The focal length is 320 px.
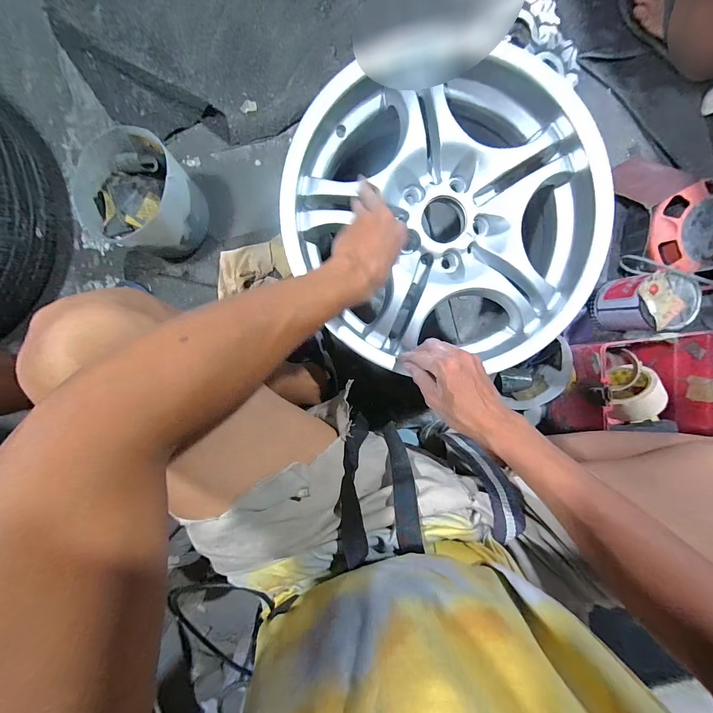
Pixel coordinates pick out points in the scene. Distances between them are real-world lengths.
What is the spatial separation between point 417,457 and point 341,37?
75.8 centimetres

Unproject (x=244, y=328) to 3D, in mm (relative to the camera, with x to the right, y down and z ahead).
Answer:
(-73, -19, 209)

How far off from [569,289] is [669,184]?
365mm

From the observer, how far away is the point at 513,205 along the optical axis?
1.519ft

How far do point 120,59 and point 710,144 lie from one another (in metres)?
1.135

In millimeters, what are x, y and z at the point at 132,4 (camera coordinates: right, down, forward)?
(-401, -632, 572)

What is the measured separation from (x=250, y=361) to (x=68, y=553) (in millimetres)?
125

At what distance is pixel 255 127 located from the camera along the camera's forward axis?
0.616 metres

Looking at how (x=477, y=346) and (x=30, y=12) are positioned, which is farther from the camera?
(x=30, y=12)

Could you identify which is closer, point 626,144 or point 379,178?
point 379,178

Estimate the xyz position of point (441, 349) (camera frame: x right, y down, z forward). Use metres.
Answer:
(0.106, -0.009, 0.396)

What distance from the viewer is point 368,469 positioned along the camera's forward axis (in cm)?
39.1

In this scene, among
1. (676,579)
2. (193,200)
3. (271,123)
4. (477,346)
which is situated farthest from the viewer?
(271,123)

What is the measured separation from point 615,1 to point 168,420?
998 millimetres

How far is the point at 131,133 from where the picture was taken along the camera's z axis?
1.573 feet

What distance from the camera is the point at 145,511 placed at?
0.142 m

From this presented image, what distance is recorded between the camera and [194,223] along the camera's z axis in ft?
1.839

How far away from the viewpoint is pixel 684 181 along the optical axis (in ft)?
1.903

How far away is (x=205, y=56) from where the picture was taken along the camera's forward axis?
589 mm

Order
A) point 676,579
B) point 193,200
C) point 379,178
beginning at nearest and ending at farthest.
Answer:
point 676,579, point 379,178, point 193,200

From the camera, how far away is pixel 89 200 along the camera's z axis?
506 millimetres

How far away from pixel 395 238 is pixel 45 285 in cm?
68.4
